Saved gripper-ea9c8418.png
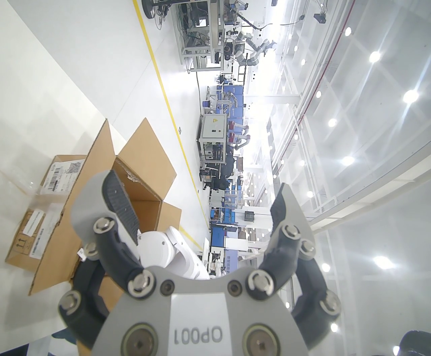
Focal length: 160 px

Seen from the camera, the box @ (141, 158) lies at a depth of 1.4 ft.
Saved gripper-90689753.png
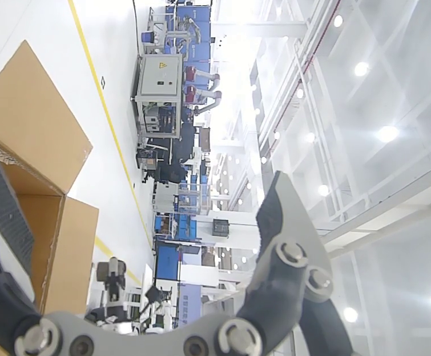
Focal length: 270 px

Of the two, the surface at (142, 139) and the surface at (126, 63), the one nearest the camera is the surface at (126, 63).
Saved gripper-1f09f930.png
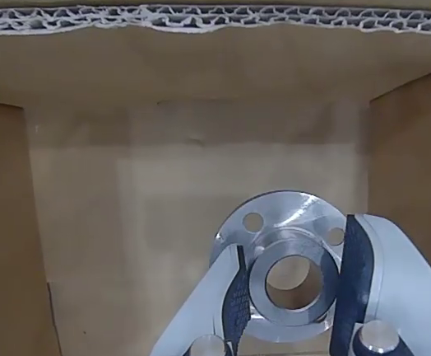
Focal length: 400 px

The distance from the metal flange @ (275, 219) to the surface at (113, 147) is 0.5 ft.
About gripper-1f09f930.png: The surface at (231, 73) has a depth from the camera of 0.6 ft.
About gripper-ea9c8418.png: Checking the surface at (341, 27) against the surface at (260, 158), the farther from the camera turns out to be the surface at (260, 158).
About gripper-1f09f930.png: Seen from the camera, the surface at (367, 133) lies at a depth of 0.8 ft.
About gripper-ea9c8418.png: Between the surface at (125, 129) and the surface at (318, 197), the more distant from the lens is the surface at (318, 197).
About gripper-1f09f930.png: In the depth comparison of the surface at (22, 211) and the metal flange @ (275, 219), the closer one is the metal flange @ (275, 219).
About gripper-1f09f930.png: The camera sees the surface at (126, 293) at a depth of 0.9 ft.
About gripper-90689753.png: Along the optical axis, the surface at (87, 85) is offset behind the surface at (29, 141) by 7.3 ft.
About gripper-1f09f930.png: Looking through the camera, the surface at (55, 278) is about 0.9 ft away.
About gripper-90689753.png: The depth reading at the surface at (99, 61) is 9.3 ft.
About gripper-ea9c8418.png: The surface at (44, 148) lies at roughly 1.1 ft from the camera.
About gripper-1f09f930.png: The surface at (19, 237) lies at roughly 0.9 ft from the camera.
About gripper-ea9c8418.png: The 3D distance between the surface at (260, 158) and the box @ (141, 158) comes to 23.5 ft.
